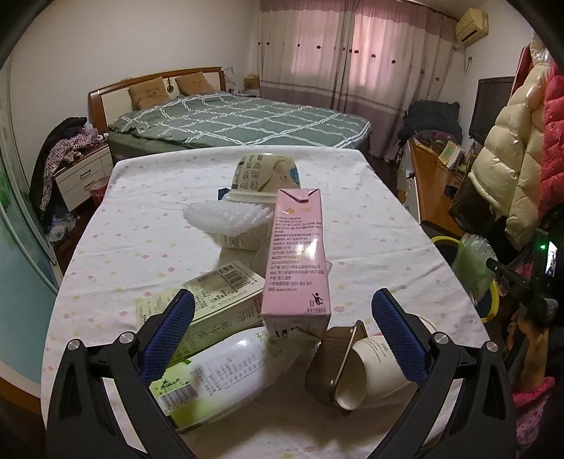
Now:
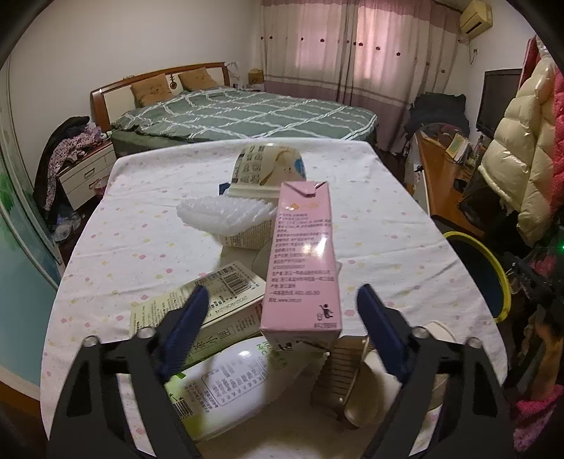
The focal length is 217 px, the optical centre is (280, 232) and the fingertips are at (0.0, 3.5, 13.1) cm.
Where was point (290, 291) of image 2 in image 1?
[286, 282]
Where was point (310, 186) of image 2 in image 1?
[303, 193]
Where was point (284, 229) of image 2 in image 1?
[281, 230]
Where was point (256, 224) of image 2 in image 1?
[255, 226]
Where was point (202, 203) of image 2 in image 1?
[206, 207]
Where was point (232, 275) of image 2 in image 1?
[232, 273]
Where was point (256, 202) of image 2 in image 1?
[255, 206]
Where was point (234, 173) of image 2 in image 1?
[234, 179]
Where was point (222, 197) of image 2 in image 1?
[223, 201]
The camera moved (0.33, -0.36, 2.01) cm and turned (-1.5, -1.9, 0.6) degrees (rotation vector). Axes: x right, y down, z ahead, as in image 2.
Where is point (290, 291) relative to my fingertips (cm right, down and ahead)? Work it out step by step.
In image 1: (286, 282)
Lens distortion: small
With the camera's turn undone = (286, 282) rotated by (1.5, 1.9, -0.6) degrees = (294, 276)
Disparity in y = 276 - 291 = -15 px
Pixels from centre = 276 - 232 = 44 px
Depth = (focal length × move down - pixels from centre × move ahead) / disparity = (217 × (-0.36) - 44 × 2.01) / (-15) = (-78.12 - 88.44) / (-15) = -166.56 / (-15) = 11.1 cm
Right of the camera = (x - centre x) × depth / focal length = (290 - 280) × 11.1 / 217 = 0.5 cm
Down from the camera = (y - centre y) × depth / focal length = (291 - 232) × 11.1 / 217 = 3.0 cm
Offset = (right, down, depth) - fingertips = (0.5, 3.0, 11.1) - (0.0, 3.5, 13.1) = (0.5, -0.5, -2.0) cm
Would the fingertips close on that exact spot? yes
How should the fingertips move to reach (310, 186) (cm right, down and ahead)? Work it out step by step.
In image 1: (303, 193)
Lens distortion: small
With the camera's turn undone = (303, 193) rotated by (1.5, 1.9, -0.6) degrees = (310, 187)
Disparity in y = 187 - 186 = 1 px, too small to triangulate
Depth by eye ≈ 16.8 cm
Right of the camera = (x - centre x) × depth / focal length = (310 - 280) × 16.8 / 217 = 2.3 cm
Down from the camera = (y - centre y) × depth / focal length = (186 - 232) × 16.8 / 217 = -3.6 cm
Offset = (right, down, depth) - fingertips = (2.3, -3.6, 16.8) - (0.0, 3.5, 13.1) = (2.3, -7.1, 3.7) cm
Would the fingertips close on that exact spot? no
